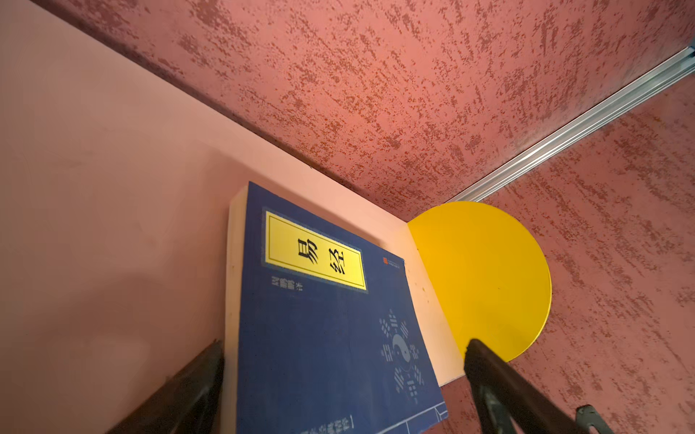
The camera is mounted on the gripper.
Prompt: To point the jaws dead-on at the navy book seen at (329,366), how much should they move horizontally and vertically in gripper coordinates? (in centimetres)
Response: left 0.8, down 3.4

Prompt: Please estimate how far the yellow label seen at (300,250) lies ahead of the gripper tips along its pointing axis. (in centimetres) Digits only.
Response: 6.0

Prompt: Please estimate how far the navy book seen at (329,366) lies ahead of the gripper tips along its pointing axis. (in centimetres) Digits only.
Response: 1.7

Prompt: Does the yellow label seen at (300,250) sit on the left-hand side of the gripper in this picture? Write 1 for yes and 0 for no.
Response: 1

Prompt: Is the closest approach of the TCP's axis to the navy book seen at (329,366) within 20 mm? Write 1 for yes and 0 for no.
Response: 0

